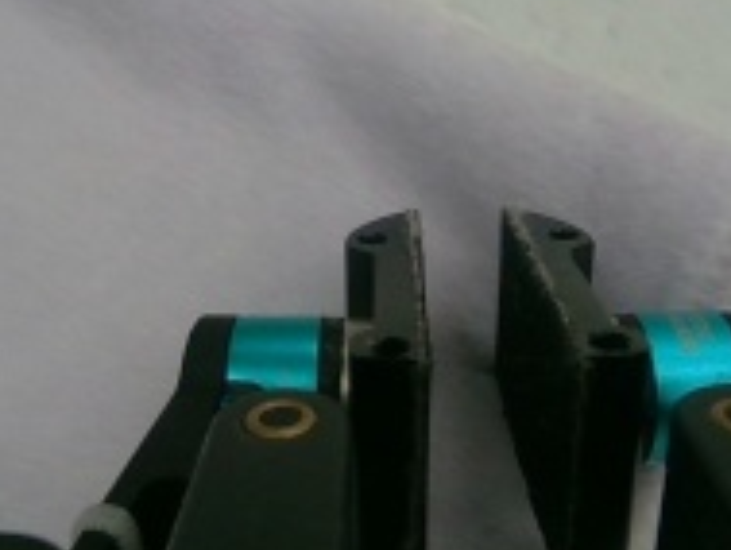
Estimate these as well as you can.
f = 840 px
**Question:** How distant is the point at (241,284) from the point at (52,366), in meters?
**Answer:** roughly 0.030 m

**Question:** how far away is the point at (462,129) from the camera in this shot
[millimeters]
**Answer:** Close to 113 mm.

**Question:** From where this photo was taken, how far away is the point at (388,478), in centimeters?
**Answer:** Around 7.6 cm.

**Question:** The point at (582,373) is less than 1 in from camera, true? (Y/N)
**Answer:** N

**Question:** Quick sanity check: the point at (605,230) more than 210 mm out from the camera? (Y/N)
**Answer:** N

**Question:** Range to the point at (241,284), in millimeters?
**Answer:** I'd say 116 mm.

